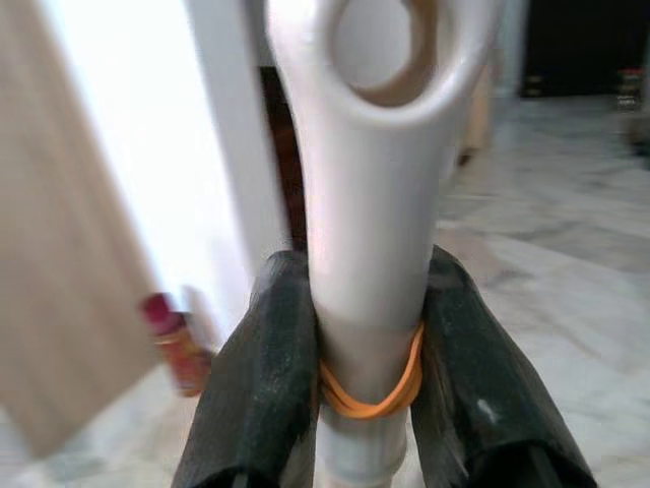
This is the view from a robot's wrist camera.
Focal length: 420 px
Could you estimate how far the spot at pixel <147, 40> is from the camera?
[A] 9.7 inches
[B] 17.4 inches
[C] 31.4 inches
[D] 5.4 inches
C
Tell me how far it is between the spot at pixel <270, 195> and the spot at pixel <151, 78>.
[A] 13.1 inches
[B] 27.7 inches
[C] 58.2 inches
A
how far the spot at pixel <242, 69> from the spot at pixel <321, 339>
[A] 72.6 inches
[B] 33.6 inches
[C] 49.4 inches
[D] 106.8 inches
B
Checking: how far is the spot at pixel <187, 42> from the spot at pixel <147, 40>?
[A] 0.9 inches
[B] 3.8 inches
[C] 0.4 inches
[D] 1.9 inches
B
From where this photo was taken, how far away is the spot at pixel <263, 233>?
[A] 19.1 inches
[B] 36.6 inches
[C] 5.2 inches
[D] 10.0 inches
B
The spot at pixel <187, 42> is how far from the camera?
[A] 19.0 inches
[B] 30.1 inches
B
